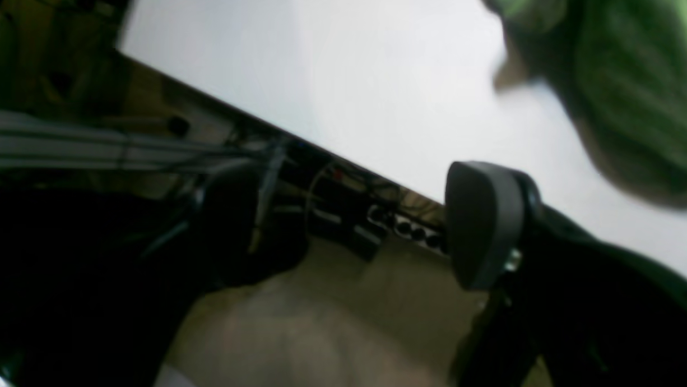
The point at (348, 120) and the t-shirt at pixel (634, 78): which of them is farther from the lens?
point at (348, 120)
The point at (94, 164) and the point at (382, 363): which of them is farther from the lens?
point at (382, 363)
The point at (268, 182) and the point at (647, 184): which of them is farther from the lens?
point at (268, 182)
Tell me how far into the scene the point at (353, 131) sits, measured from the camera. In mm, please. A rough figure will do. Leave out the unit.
183
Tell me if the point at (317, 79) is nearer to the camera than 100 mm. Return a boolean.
false
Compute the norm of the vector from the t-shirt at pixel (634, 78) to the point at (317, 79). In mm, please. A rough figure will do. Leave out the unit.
158
